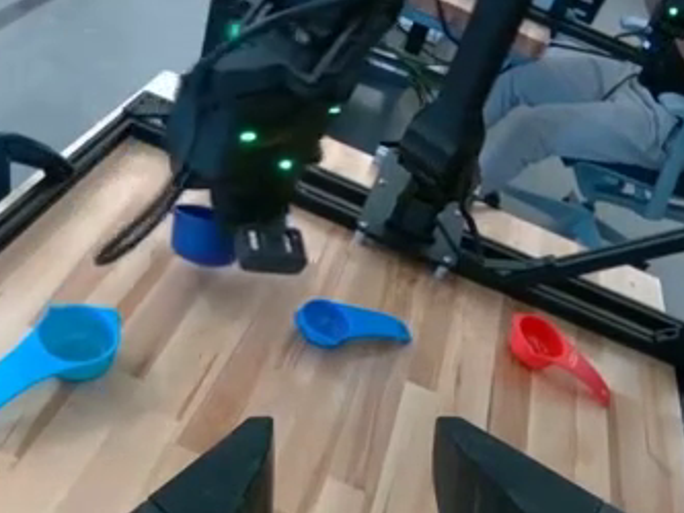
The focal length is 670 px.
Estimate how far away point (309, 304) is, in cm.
67.2
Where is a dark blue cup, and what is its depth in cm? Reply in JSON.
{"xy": [200, 239], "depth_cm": 61.9}
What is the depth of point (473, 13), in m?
0.620
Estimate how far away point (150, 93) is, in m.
0.868
